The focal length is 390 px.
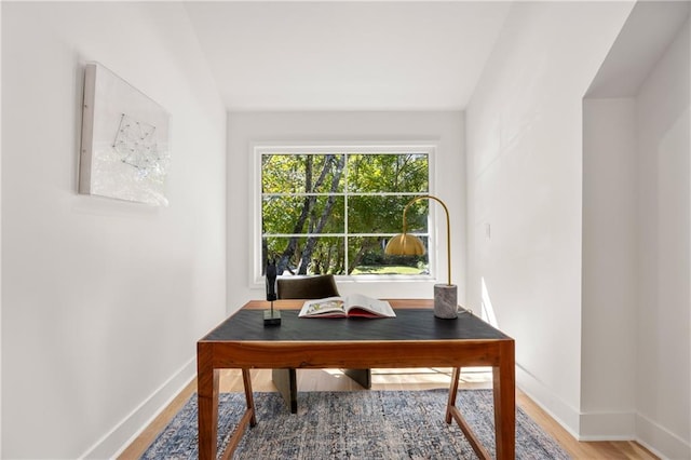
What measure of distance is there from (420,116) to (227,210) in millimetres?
2184

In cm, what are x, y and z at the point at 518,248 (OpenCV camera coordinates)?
(122, 13, 275)

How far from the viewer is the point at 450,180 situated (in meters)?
3.97

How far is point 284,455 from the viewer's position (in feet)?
6.14

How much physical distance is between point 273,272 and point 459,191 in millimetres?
2709

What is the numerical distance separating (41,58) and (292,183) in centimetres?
276

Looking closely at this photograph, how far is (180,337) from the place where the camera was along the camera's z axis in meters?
2.75

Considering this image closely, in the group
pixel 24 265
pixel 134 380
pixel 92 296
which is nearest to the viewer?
pixel 24 265

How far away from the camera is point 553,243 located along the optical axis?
229 cm

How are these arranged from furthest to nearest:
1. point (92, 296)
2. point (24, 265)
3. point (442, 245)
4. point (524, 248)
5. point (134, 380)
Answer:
point (442, 245)
point (524, 248)
point (134, 380)
point (92, 296)
point (24, 265)

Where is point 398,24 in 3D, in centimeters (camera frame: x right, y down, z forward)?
(41, -157, 298)

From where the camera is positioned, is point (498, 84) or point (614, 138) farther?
point (498, 84)

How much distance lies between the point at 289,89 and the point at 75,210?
244 centimetres

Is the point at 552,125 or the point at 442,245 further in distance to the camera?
the point at 442,245

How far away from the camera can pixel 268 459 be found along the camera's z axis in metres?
1.84

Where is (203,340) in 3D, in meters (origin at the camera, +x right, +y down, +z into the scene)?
(-0.52, 0.41, 1.44)

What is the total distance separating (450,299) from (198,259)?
2.11 m

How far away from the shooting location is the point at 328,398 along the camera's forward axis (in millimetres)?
2518

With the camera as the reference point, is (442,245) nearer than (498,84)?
No

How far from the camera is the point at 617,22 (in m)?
1.76

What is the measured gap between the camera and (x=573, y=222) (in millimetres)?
2086

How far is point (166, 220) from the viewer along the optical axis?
98.7 inches

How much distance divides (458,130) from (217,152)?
239 cm
